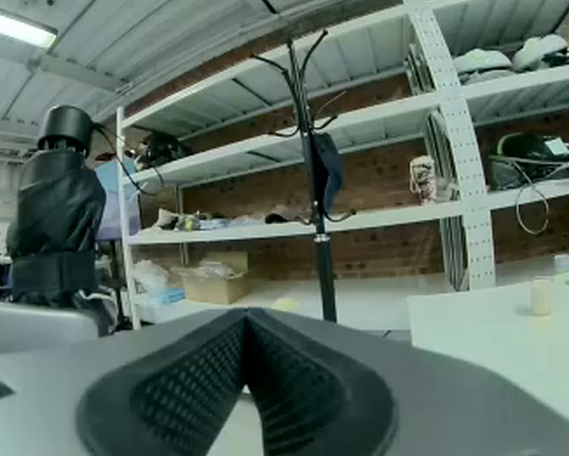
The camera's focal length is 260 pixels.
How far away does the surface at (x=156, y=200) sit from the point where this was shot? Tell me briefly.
The surface at (x=156, y=200) sits 238 cm from the camera.
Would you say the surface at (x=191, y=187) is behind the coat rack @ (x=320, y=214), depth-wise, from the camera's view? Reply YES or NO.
YES
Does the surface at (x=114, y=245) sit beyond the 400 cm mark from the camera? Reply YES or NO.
NO
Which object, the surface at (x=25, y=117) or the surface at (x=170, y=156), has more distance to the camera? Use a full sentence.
In terms of distance to the camera, between the surface at (x=25, y=117) and the surface at (x=170, y=156) the larger belongs to the surface at (x=25, y=117).
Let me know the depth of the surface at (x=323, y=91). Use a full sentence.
Relative to the camera, the surface at (x=323, y=91) sits at a depth of 162 cm.
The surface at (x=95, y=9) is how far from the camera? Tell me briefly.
The depth of the surface at (x=95, y=9) is 134 cm.
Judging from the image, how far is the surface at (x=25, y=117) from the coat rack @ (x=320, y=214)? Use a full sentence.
The actual distance between the surface at (x=25, y=117) and the coat rack @ (x=320, y=214) is close to 469 cm.
